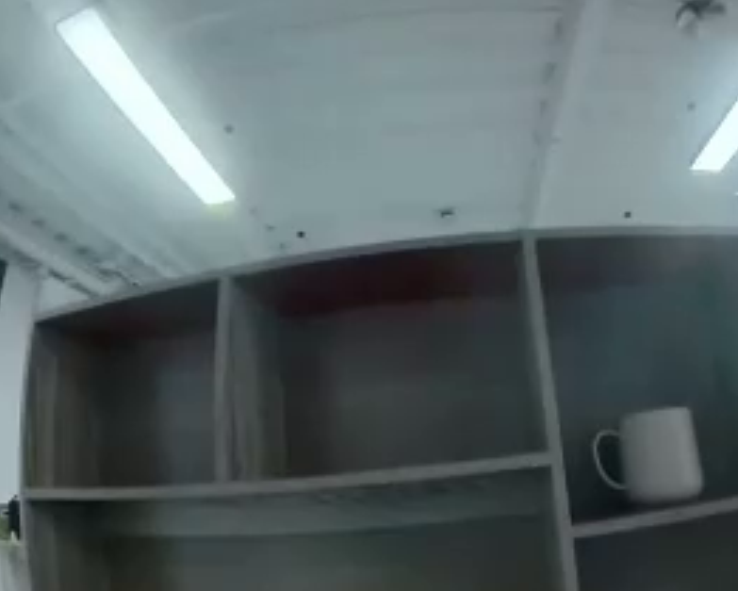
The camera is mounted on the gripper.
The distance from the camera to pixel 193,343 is 60.6 centimetres.
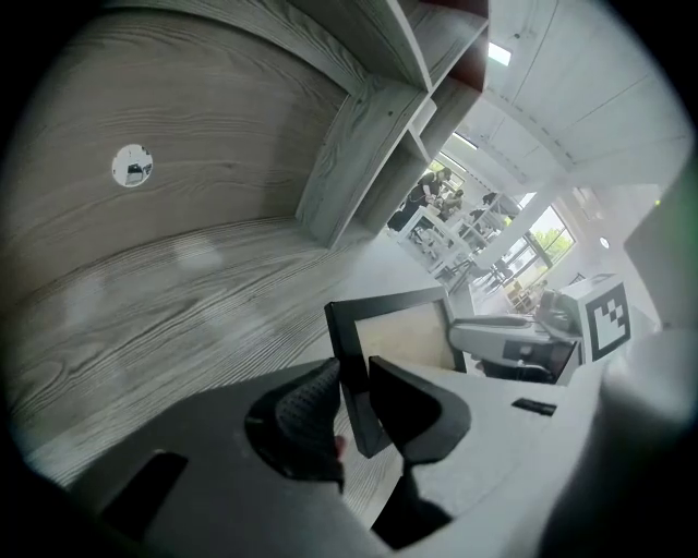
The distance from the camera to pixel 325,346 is 20.2 centimetres.
